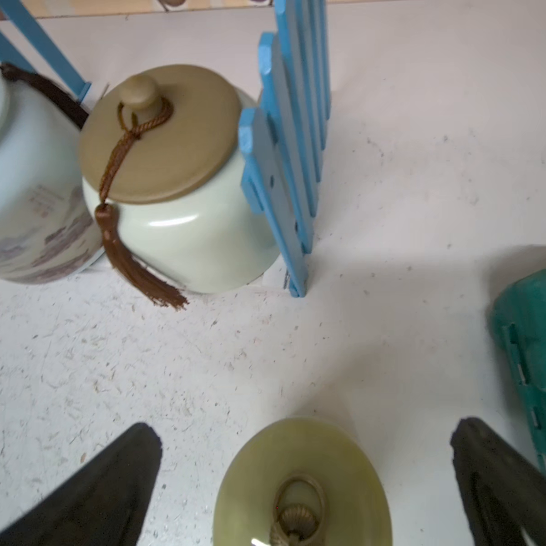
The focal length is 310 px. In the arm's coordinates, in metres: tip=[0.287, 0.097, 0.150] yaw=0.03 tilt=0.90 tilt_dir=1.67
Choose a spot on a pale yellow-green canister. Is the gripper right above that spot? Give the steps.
Pale yellow-green canister: at (301, 482)
Spot straight below the gripper: (312, 434)
Gap right in the image ≈ -0.006 m
Gap up in the image ≈ -0.017 m
Image right, in the arm's axes = (cos(yaw), sin(yaw)) = (cos(0.03), sin(0.03)) = (1.000, 0.030)
Image up, in the arm's axes = (-sin(yaw), cos(yaw)) = (-0.030, 1.000)
Move = gap right × image right + gap up × image up = -0.006 × (1.000, 0.030) + (-0.017) × (-0.030, 1.000) = (-0.005, -0.017) m
Goal = tip + move = (0.287, 0.097) + (-0.005, -0.017) = (0.282, 0.080) m
Distance to move = √((-0.005)² + (-0.017)²) = 0.018 m
Lined up (within 0.02 m)? 0.018 < 0.02, so yes
